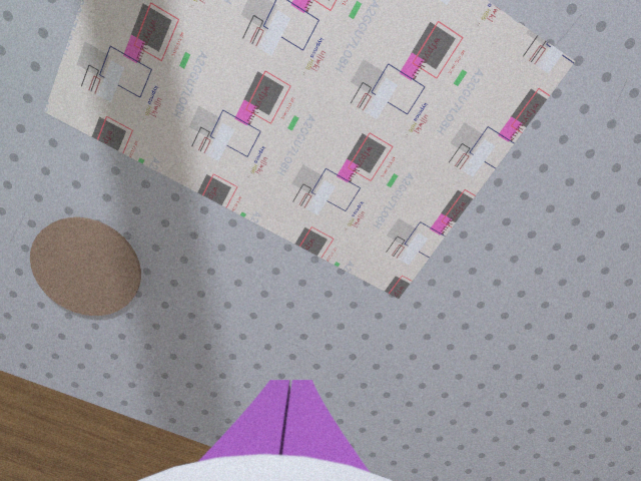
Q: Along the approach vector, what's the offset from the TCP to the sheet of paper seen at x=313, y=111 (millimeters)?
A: 226 millimeters
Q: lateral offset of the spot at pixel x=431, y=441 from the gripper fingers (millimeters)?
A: 113 millimeters to the right
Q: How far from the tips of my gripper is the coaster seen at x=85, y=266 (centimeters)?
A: 30 centimeters
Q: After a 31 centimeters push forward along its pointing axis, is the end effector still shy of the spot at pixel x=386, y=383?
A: no
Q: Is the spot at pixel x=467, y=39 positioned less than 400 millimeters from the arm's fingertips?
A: yes
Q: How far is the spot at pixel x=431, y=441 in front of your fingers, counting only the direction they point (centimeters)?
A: 23 centimeters
